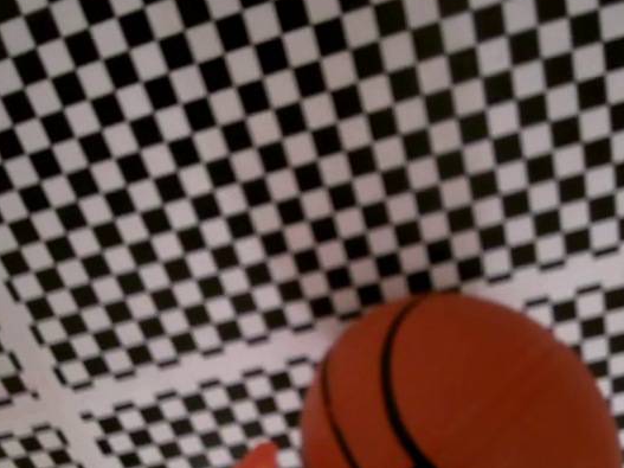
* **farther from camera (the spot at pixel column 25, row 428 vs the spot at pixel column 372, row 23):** the spot at pixel column 25, row 428
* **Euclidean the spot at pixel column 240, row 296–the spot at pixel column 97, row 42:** 7 cm
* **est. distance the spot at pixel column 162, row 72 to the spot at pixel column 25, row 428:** 12 cm
